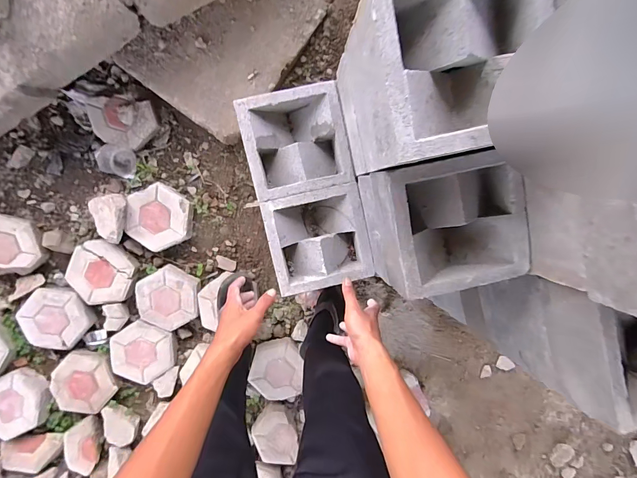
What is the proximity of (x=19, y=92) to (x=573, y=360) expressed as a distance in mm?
1368

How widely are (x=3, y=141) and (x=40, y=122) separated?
5.15 inches

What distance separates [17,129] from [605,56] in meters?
1.45

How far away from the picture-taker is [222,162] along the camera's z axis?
3.680 ft

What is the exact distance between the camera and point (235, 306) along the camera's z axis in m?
0.53

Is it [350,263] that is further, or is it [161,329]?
[161,329]

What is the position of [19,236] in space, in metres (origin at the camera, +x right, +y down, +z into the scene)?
(-0.921, -0.006, 1.049)

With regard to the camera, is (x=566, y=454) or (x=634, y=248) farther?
(x=566, y=454)

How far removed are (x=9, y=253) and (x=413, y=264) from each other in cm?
125.5

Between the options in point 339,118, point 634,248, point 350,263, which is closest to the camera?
point 634,248

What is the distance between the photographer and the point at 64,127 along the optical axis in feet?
3.60

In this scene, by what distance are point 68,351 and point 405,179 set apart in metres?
1.27

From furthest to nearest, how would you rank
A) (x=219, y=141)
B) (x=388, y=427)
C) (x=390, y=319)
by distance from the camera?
(x=390, y=319), (x=219, y=141), (x=388, y=427)

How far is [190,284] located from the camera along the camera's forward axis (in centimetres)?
114.2

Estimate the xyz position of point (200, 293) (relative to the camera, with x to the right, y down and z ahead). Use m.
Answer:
(-0.405, 0.186, 1.172)

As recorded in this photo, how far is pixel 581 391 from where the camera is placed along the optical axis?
49.9 cm

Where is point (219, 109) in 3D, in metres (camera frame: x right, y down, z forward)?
(-0.293, -0.385, 1.012)

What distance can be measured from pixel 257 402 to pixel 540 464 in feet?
3.74

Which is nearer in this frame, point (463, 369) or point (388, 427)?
point (388, 427)

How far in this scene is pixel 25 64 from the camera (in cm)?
87.0

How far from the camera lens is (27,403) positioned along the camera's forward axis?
110.9 centimetres

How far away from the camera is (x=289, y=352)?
1186 millimetres

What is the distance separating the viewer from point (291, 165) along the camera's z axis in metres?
0.69
